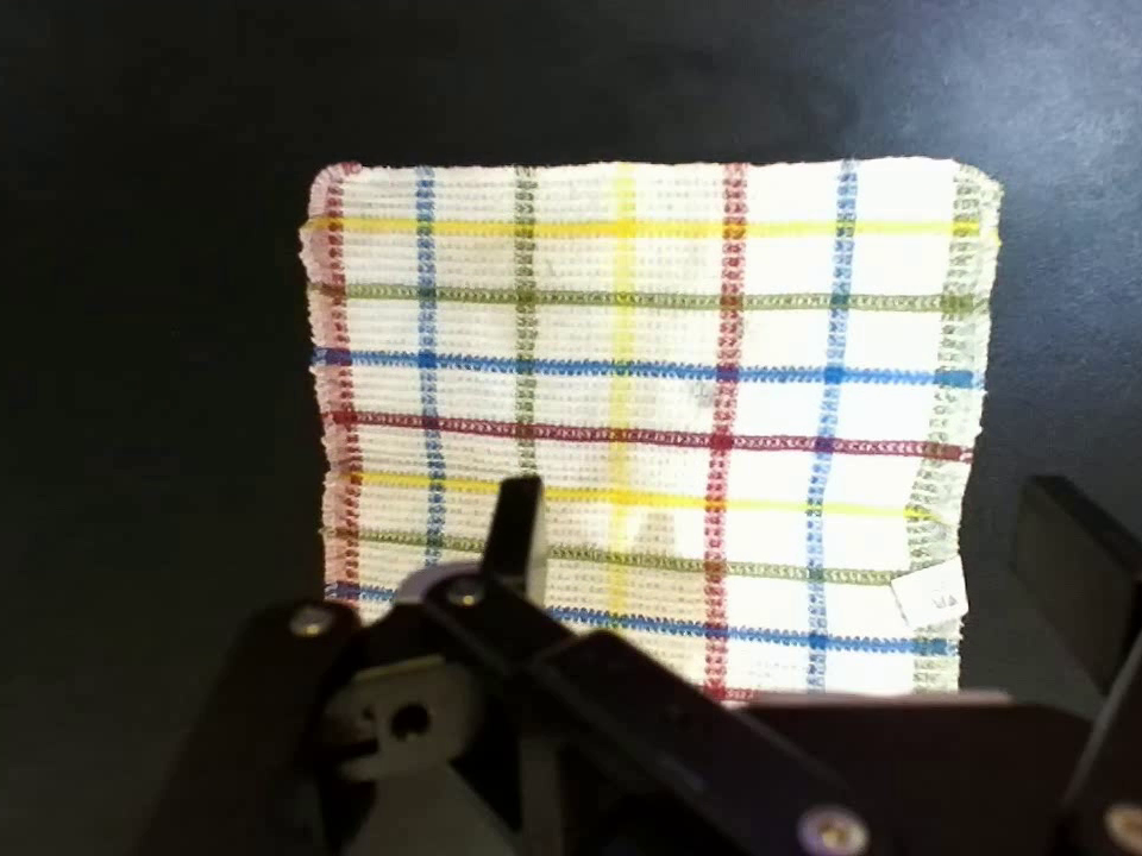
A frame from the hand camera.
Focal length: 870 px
Question: How about the small white tag located at (933, 595), does it exceed 1.6 cm across?
Answer: yes

Question: For this image, determine the depth of the small white tag located at (933, 595). Answer in a sentence.
Answer: The depth is 36.0 cm.

